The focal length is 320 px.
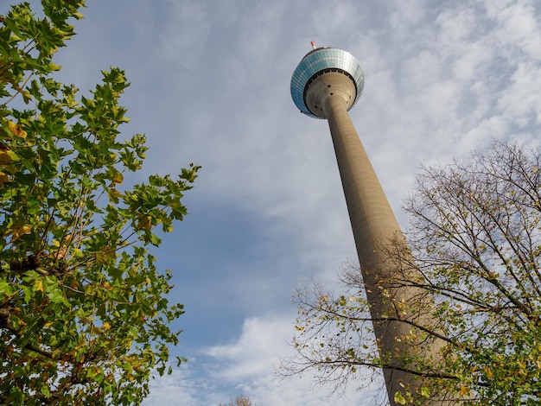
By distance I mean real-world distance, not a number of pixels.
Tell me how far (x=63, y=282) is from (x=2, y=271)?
68cm

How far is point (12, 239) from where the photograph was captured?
3.21 meters

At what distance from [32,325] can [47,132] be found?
1.89 meters

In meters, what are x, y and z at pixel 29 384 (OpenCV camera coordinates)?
(-3.22, 2.43, 4.34)

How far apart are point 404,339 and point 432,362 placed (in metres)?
0.89

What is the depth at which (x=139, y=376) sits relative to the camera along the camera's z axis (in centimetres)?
469

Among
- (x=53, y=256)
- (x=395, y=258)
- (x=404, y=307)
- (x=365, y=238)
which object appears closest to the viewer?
(x=53, y=256)

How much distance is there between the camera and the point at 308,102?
36.5 meters

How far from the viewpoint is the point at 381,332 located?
1393cm

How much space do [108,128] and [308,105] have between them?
35.7 metres

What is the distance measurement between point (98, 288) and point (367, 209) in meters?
17.9

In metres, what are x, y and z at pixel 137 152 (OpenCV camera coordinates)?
(-1.77, -0.67, 4.32)

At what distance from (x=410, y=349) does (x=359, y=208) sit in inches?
397

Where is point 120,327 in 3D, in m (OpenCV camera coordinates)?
(-2.12, 1.76, 4.58)

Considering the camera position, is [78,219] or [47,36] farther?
[78,219]

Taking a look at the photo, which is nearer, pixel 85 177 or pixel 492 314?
pixel 85 177

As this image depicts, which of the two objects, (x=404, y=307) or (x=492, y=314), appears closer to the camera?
(x=492, y=314)

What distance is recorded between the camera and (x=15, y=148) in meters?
2.65

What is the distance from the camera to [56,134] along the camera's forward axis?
2.68m

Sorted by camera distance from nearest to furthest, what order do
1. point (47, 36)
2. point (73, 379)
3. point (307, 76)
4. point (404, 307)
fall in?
point (47, 36) < point (73, 379) < point (404, 307) < point (307, 76)

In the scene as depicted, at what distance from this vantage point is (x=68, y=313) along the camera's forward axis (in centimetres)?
414

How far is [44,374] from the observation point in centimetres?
424

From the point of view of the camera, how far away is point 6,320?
12.2 ft
